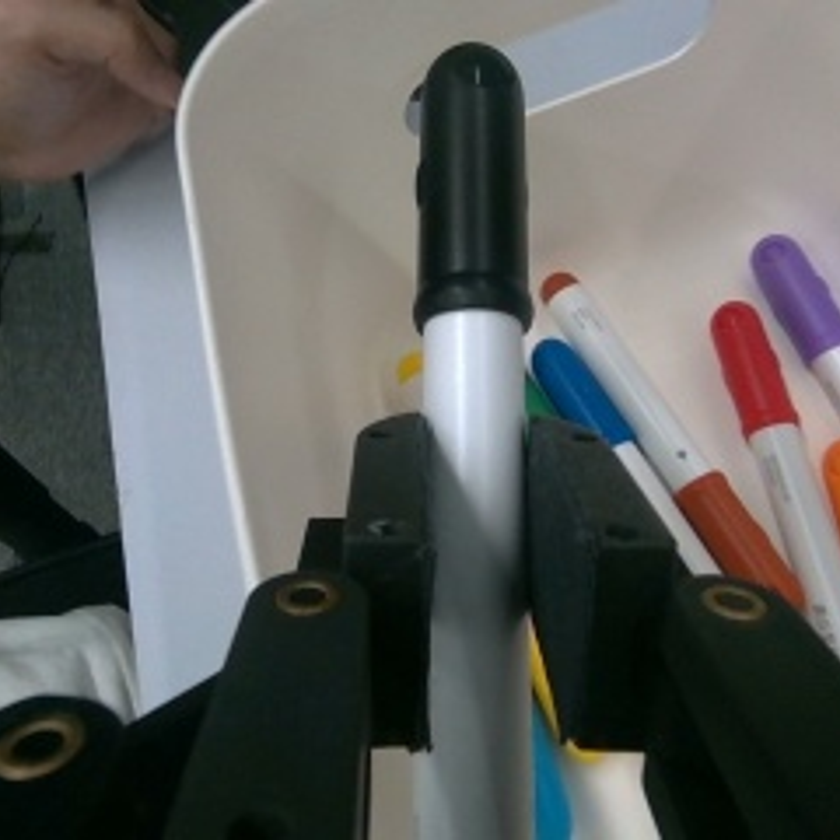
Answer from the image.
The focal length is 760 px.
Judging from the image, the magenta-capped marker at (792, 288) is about 4.3 centimetres long.
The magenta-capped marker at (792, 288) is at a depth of 24.6 centimetres.
